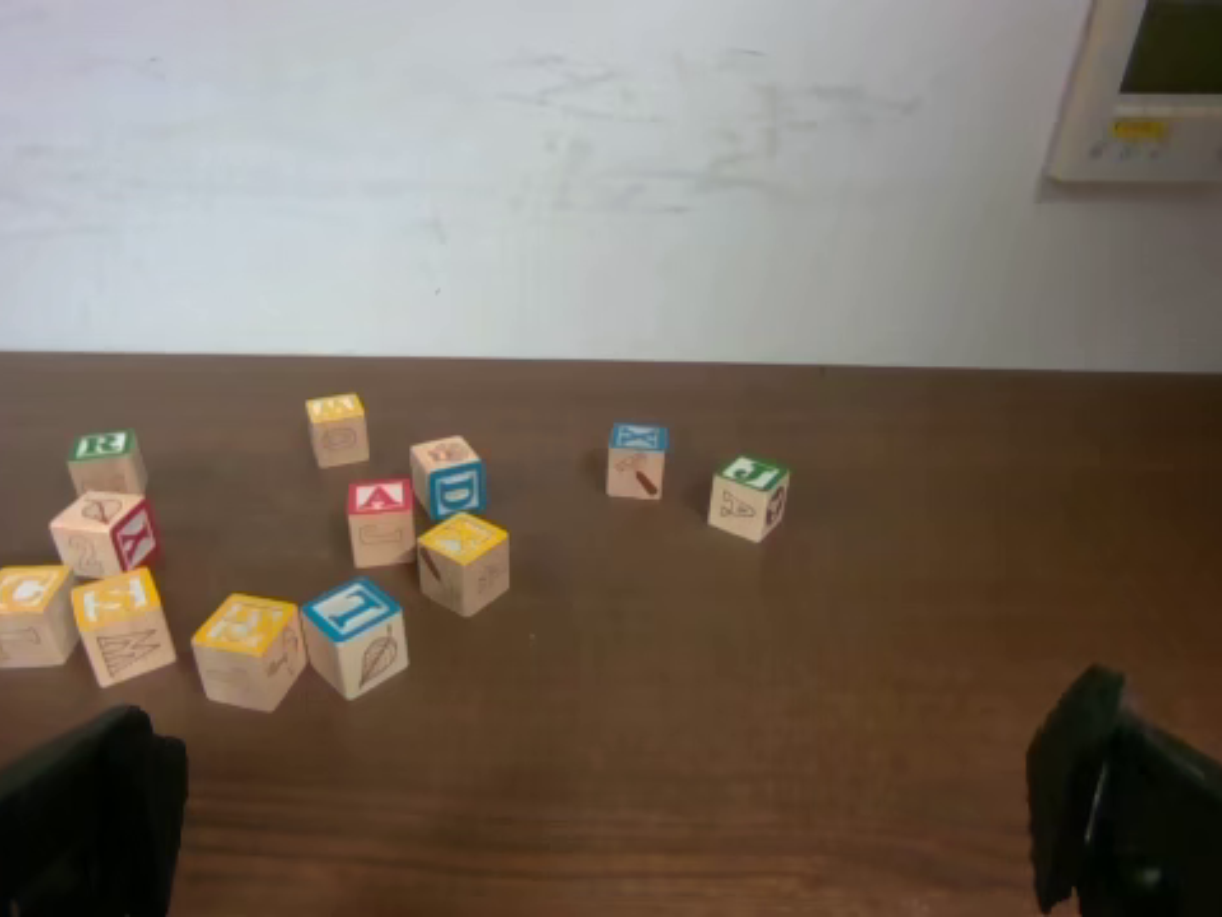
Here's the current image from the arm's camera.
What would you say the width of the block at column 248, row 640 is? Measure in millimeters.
My estimate is 45 mm.
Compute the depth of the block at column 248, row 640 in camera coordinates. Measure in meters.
Approximately 0.314 m.
